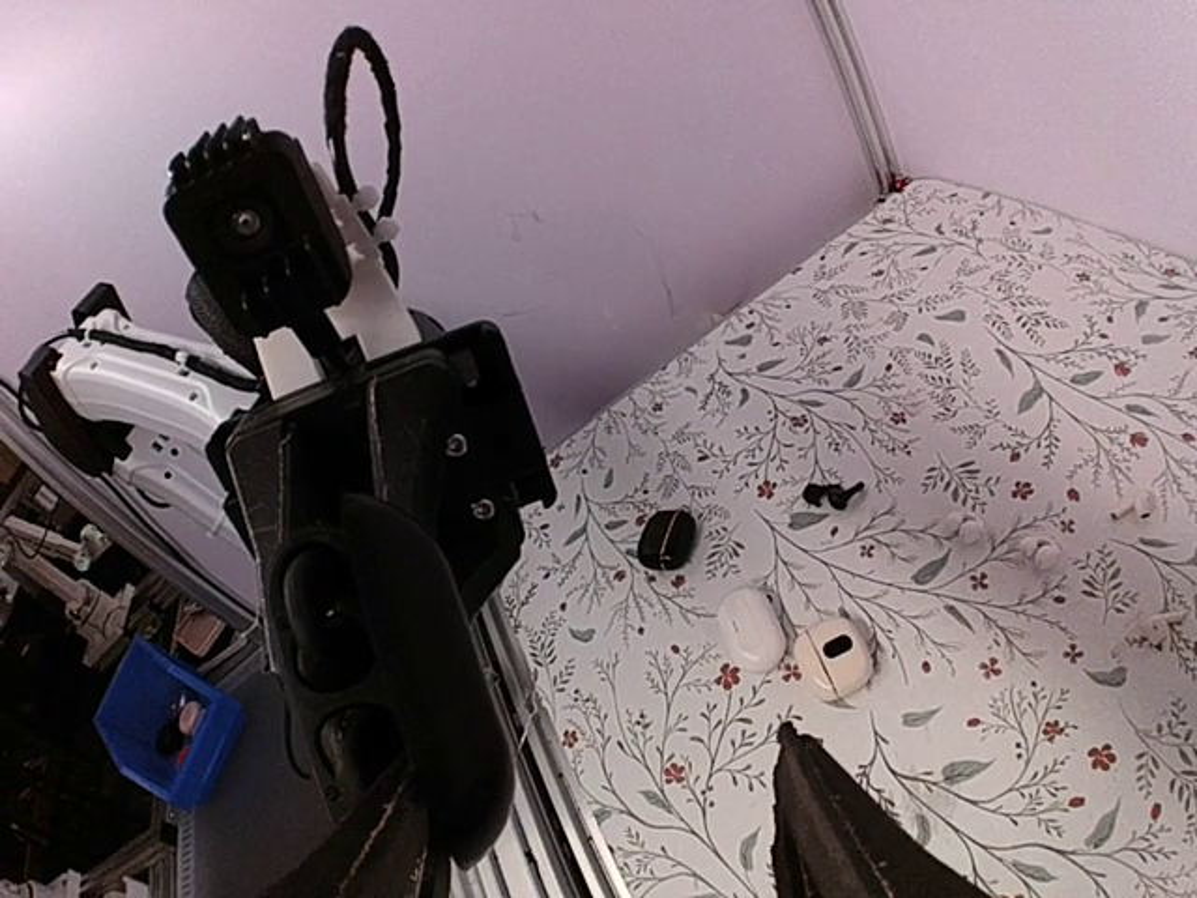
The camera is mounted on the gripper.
What width must the gripper clear to close on the cream charging case at pixel 750,627? (Unit: cm) Tell me briefly.

To grasp the cream charging case at pixel 750,627, the gripper must open about 4.1 cm.

